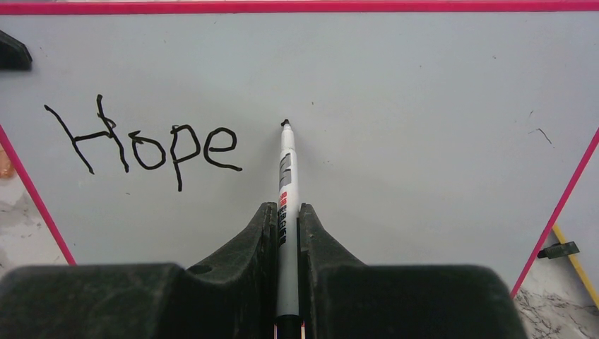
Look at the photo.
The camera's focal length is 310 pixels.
Estimate the distance between the camera and the surface at (566, 44). Reply in plain English. I'd say 7.4 inches.
how much deeper in the frame is the surface at (186, 229) than the surface at (387, 111)
Reply in plain English. Something like 1.6 inches.
Which has the larger distance to the camera, the surface at (471, 192) or the surface at (275, 76)? Reply in plain English. The more distant is the surface at (471, 192).
